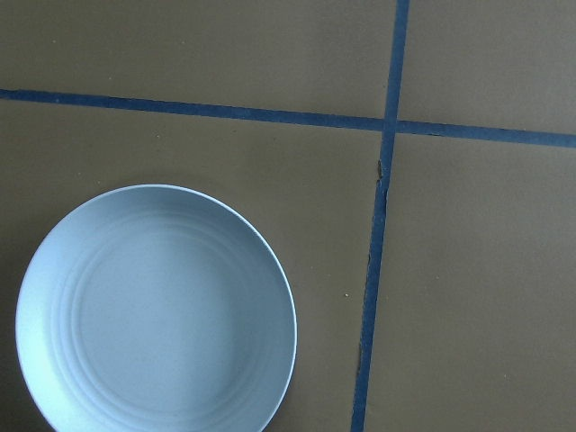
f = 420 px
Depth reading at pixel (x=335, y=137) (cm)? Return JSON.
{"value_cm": 34.5}
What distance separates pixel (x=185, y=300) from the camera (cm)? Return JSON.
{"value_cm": 35.0}
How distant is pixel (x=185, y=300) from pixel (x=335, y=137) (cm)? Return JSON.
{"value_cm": 18.5}
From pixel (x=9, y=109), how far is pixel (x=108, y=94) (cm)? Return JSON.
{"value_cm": 9.3}
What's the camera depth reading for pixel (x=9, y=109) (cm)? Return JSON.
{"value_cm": 37.0}
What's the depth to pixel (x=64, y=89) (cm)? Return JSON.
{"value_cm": 36.6}
